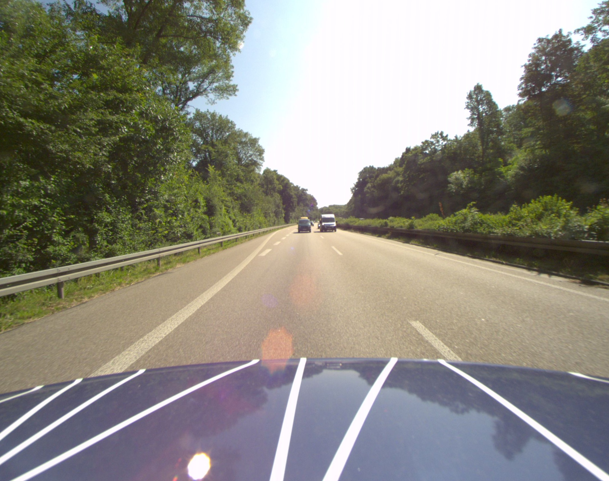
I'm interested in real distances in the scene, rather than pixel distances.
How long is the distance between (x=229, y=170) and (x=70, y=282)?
3484 centimetres

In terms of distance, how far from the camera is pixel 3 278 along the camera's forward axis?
664 centimetres

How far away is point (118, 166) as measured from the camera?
41.6 feet

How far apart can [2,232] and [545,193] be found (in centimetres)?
3677

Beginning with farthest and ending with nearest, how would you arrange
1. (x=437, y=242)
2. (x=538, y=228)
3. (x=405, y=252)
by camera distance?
(x=437, y=242) → (x=405, y=252) → (x=538, y=228)

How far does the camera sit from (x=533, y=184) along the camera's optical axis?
26736 millimetres

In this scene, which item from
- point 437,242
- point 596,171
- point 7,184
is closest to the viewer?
point 7,184

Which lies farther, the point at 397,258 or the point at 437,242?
the point at 437,242

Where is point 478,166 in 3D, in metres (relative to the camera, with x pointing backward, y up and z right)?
(-49.57, 13.91, 32.69)

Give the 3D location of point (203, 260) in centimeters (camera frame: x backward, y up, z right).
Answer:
(-1264, -91, -474)

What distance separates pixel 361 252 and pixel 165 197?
10054 millimetres

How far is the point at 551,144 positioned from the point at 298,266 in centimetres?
3450

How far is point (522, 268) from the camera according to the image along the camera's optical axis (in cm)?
787

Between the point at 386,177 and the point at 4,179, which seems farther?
the point at 386,177

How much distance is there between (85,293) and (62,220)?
301cm

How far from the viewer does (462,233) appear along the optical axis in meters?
11.3

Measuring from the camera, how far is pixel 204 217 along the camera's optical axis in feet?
61.3

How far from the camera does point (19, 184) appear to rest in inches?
273

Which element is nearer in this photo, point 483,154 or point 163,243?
point 163,243

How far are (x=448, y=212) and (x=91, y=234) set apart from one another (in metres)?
49.1

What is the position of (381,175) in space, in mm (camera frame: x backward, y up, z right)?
(-73856, 18363, 21498)

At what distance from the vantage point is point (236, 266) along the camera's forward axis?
34.6ft

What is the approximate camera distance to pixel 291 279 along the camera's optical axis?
26.0 ft
